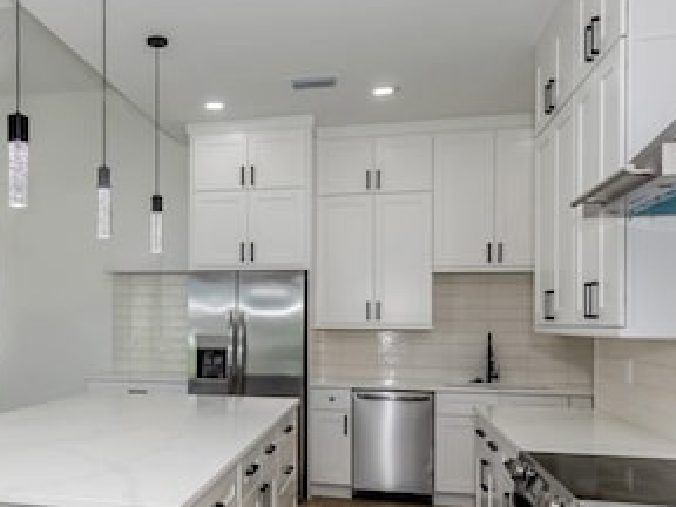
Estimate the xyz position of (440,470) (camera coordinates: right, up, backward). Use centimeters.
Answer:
(72, -157, -459)

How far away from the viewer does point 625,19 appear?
2.43 meters

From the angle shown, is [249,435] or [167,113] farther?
[167,113]

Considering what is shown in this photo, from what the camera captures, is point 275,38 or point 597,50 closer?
point 597,50

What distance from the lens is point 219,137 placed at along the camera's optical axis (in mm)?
5066

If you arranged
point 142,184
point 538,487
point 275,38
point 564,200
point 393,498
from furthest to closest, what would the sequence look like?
point 142,184
point 393,498
point 275,38
point 564,200
point 538,487

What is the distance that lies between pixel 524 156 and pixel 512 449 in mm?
2889

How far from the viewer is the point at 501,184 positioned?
197 inches

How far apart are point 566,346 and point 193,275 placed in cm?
285

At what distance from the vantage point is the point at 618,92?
2.43 m

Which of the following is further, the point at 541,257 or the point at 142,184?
the point at 142,184

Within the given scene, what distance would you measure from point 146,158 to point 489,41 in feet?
10.1

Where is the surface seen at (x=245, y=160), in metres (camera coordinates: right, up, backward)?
(-0.71, 0.66, -5.01)

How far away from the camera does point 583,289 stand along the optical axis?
279cm

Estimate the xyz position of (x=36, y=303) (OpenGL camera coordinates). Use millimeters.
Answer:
(-2685, -455, -5563)

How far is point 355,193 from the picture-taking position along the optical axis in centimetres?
513

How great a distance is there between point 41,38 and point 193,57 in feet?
4.88

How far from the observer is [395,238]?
5.03 m

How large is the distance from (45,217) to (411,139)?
318 cm

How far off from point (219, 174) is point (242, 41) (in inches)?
59.6

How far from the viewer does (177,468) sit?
180 centimetres

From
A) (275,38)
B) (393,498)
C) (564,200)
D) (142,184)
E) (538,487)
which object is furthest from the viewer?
(142,184)

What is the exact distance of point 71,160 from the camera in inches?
224
